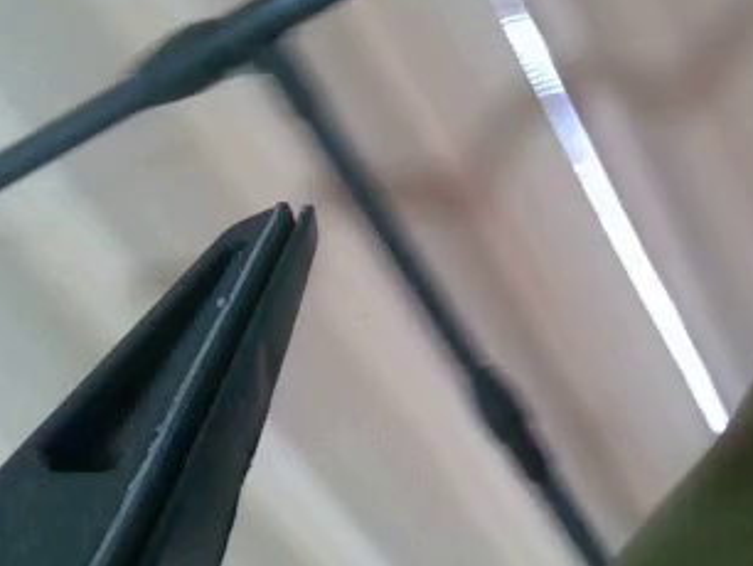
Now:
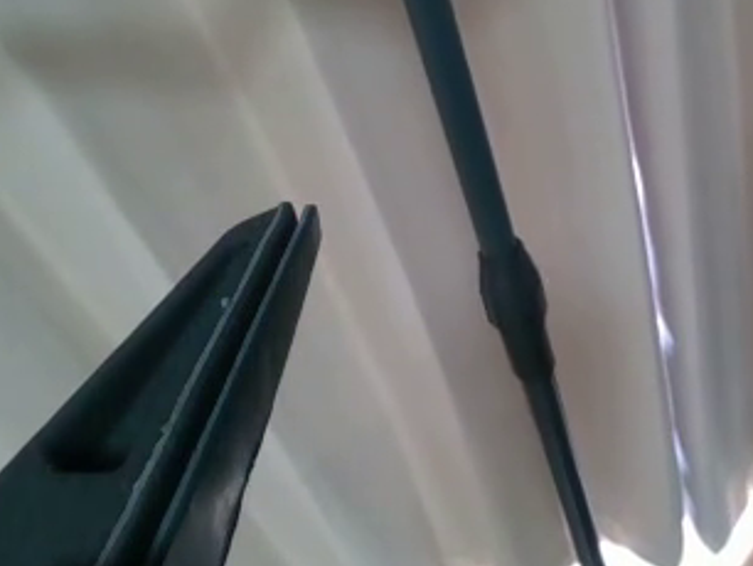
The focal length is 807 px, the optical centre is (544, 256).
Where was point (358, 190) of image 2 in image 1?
[402, 350]
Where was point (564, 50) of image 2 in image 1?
[538, 214]
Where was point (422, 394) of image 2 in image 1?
[500, 520]
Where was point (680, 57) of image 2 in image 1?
[640, 201]
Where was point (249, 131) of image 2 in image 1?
[312, 318]
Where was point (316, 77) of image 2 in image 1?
[352, 269]
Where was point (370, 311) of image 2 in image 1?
[437, 449]
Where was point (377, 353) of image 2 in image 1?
[452, 485]
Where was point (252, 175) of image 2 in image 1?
[321, 351]
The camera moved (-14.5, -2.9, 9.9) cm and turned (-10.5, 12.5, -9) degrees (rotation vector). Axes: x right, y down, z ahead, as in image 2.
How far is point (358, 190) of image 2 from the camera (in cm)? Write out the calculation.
In image 1: (402, 350)
Lens distortion: small
With the camera's turn undone = (402, 350) rotated by (10.5, -12.5, 9) degrees = (209, 163)
Shift in x = 209 − 358 = -149 px
Pixels from centre = 209 − 544 = -335 px
Depth = (focal length × move right − pixels from centre × move ahead) ÷ shift = (807 × (-14.5) − (-335) × 9.9) ÷ (-149) = (-11701.5 − (-3316.5)) ÷ (-149) = -8385 ÷ (-149) = 56.3 cm
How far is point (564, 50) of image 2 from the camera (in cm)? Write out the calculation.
In image 1: (538, 214)
Lens distortion: small
With the camera's turn undone = (538, 214) rotated by (10.5, -12.5, 9) degrees = (376, 45)
Shift in x = 376 − 564 = -188 px
Pixels from centre = 376 − 544 = -168 px
Depth = (focal length × move right − pixels from centre × move ahead) ÷ shift = (807 × (-14.5) − (-168) × 9.9) ÷ (-188) = (-11701.5 − (-1663.2)) ÷ (-188) = -10038.3 ÷ (-188) = 53.4 cm
